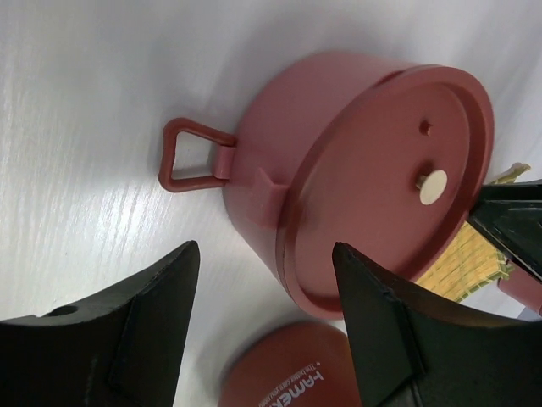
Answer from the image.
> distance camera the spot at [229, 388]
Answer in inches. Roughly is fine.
Looks like 10in.
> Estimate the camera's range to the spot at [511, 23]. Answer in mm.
The camera is 255mm from the spot at [511, 23].
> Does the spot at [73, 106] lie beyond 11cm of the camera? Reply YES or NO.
YES
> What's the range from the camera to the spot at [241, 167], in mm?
I'd say 170mm.
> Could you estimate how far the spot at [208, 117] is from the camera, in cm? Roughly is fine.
Depth: 17cm.
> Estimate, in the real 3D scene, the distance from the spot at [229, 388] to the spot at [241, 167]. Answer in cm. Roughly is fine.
Estimated: 19cm.
